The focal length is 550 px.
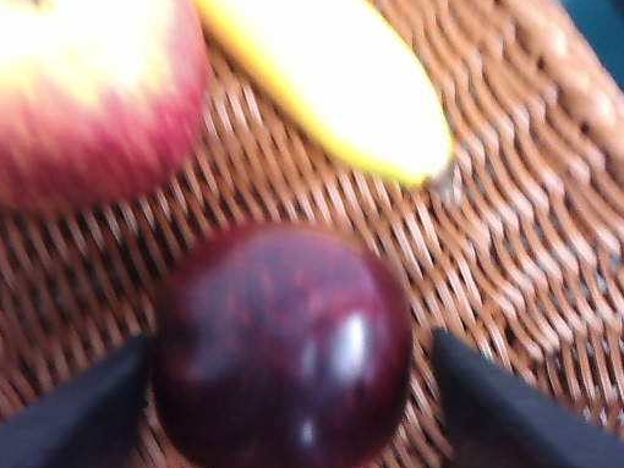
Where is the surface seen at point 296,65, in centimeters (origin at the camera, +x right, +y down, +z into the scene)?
(-0.4, -4.5, 14.8)

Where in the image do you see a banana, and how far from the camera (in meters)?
(308, 54), 0.147 meters

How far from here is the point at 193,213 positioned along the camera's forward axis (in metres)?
0.171

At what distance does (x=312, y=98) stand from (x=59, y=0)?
0.065m

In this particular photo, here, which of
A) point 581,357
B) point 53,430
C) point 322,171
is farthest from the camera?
point 322,171

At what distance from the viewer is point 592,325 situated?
6.04 inches

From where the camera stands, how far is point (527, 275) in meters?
0.163

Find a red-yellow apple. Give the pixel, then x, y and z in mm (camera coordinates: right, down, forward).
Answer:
[45,54], at (-52, -35, 107)

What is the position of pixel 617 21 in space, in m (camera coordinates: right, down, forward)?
(0.121, -0.084, 0.222)

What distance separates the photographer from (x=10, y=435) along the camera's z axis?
0.265 ft

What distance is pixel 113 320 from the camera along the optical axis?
15.9cm

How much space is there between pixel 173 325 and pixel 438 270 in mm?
96

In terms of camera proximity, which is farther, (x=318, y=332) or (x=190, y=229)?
(x=190, y=229)

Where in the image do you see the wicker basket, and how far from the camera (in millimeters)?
(553, 236), 153 millimeters

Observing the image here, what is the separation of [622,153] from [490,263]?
0.162ft

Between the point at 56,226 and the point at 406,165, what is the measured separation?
0.337 feet

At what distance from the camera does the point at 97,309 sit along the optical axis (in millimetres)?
159

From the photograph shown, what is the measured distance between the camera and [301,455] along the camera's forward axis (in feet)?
0.331

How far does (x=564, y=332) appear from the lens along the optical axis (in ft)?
0.527

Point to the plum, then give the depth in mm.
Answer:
[282, 356], 100 mm

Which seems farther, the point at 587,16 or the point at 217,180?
the point at 587,16
